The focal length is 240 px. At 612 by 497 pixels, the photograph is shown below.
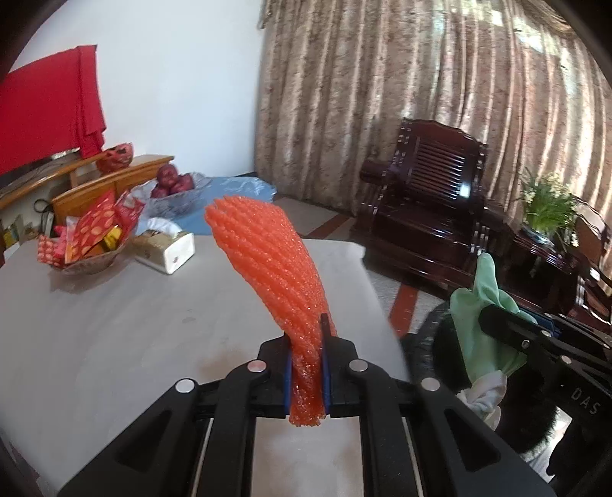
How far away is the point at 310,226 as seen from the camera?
5.914 ft

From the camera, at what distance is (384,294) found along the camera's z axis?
119.8cm

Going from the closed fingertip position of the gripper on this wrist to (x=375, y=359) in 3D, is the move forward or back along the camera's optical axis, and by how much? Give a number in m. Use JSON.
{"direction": "forward", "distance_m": 0.167}

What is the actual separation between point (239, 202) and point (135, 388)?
0.276m

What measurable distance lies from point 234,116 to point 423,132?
5.736 ft

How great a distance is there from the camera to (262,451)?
0.181 meters

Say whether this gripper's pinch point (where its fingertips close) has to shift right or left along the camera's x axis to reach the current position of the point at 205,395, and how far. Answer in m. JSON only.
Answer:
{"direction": "left", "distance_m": 0.035}

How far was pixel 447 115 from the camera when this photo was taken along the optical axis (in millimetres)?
1290

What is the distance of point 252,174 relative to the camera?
2501 mm

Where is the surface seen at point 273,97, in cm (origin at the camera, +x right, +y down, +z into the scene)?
(-34.0, -167.2, 196.9)

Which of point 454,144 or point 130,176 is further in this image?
point 454,144

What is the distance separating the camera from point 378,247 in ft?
4.182

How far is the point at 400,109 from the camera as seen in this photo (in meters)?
1.480

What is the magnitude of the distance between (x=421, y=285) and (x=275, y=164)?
5.834 ft

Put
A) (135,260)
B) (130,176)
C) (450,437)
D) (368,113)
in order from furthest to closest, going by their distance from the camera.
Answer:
(368,113) > (130,176) > (135,260) > (450,437)

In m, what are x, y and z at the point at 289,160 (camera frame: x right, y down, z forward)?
(-0.164, -0.977, 2.157)

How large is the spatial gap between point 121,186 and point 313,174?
1655 millimetres

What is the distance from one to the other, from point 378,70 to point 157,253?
6.653ft

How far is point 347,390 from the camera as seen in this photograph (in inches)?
2.72

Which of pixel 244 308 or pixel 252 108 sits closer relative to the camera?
pixel 244 308

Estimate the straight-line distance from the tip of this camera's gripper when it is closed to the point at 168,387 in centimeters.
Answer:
23.0

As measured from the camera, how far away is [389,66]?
133.6 cm

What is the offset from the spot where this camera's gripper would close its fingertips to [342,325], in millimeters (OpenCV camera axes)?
(55, 65, 219)

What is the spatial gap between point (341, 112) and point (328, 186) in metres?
0.707

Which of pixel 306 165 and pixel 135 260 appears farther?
pixel 306 165

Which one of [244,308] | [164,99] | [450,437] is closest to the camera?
[450,437]

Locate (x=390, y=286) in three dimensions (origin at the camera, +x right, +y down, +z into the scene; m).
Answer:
(0.473, 0.149, 1.257)
